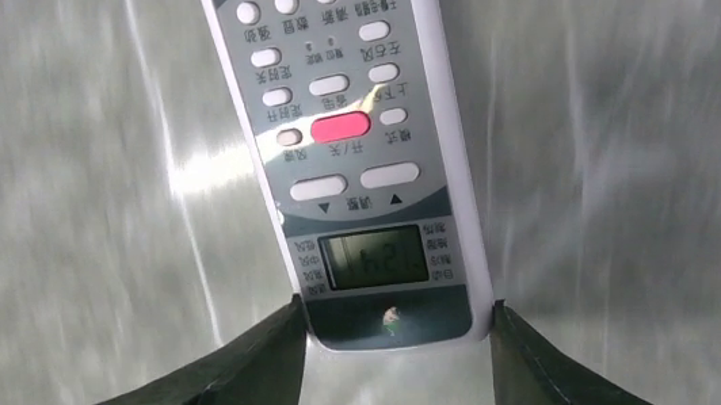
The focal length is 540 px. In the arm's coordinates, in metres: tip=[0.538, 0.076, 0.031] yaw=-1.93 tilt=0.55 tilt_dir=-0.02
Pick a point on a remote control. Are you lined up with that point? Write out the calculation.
Remote control: at (327, 25)
Spot straight below the gripper: (397, 317)
Gap right in the picture ≈ -0.010 m
Gap up in the picture ≈ 0.076 m
Picture right, in the arm's axes = (cos(yaw), sin(yaw)) = (cos(-1.93), sin(-1.93)) = (-0.352, -0.936)
Picture up, in the arm's axes = (-sin(yaw), cos(yaw)) = (0.936, -0.352)
Move = gap right × picture right + gap up × picture up = -0.010 × (-0.352, -0.936) + 0.076 × (0.936, -0.352) = (0.075, -0.017) m
Goal = tip + move = (0.538, 0.076) + (0.075, -0.017) = (0.613, 0.059) m
Distance to move = √(0.075² + (-0.017)²) = 0.077 m
Lined up (within 0.02 m)? 0.077 ≥ 0.02, so no
